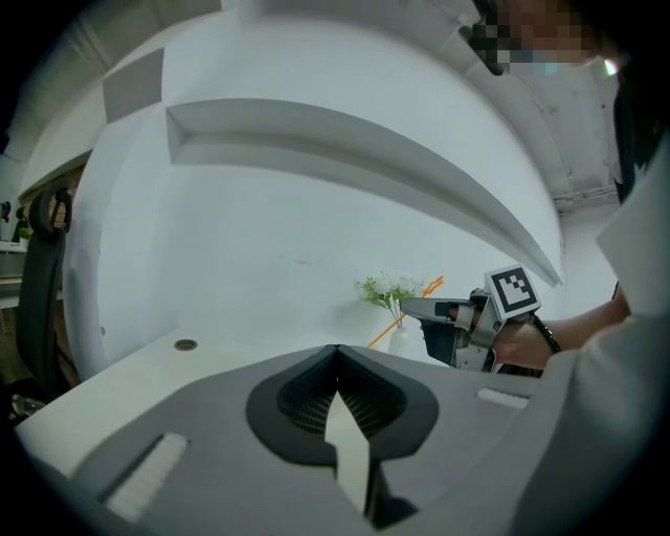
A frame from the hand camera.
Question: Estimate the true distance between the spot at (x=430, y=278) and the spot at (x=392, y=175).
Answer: 443 mm

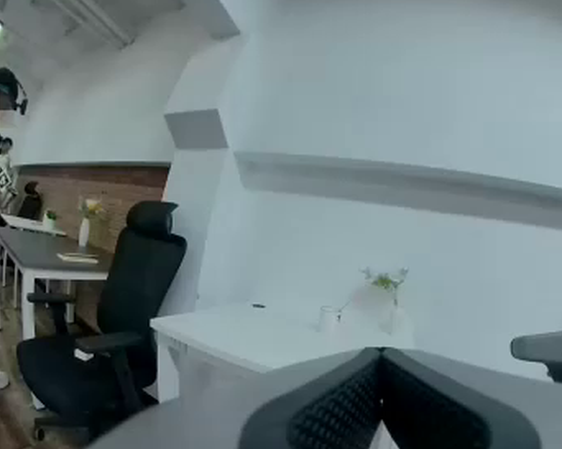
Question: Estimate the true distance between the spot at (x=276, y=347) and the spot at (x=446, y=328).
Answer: 729 mm

